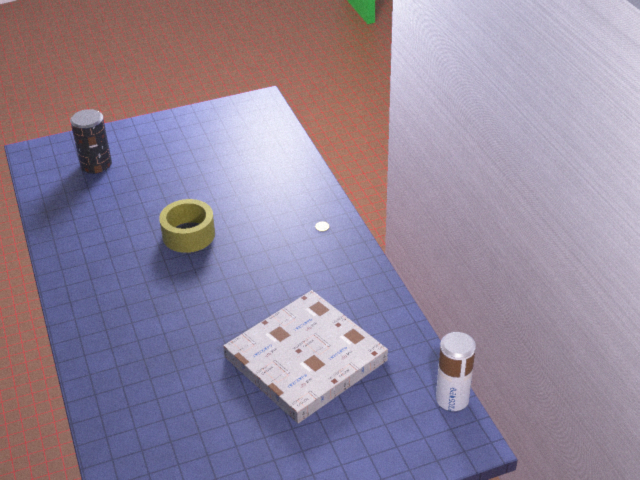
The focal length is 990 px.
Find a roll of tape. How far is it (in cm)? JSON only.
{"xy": [190, 235], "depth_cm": 183.7}
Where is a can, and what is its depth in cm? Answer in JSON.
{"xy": [455, 371], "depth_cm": 149.7}
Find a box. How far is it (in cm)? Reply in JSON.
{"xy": [305, 355], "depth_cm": 162.1}
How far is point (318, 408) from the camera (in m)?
1.57
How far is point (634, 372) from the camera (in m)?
1.69
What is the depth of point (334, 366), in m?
1.60
